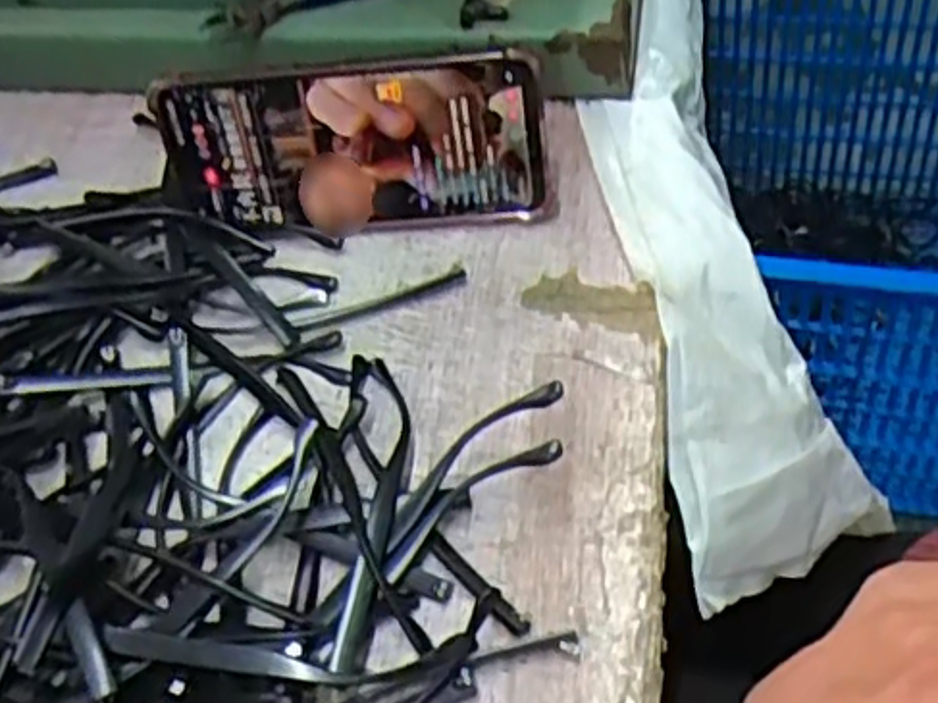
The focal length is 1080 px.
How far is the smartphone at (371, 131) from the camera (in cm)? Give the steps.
Opposite edges: (168, 166), (543, 131)
Actual size across the view ~ 16.3 cm
Apparent size = sqrt((543 - 168)**2 + (166 - 131)**2) = 377 px
Depth = focal length * actual size / apparent size = 1080 * 16.3 / 377 = 46.7 cm
